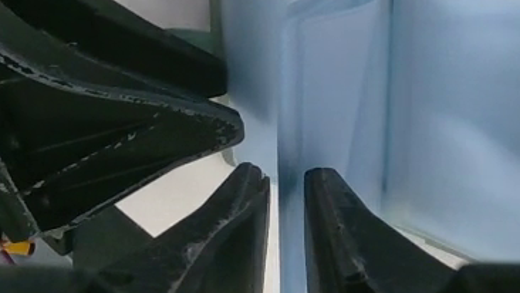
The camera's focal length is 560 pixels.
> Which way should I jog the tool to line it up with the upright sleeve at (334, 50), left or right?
Right
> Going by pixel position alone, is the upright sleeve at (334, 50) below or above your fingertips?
Above
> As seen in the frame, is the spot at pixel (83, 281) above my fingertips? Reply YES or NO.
NO
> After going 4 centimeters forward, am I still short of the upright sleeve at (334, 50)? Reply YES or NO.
NO
